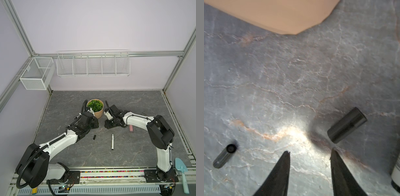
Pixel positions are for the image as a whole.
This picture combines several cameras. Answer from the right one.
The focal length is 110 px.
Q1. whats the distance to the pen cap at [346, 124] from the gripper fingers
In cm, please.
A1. About 4.3 cm

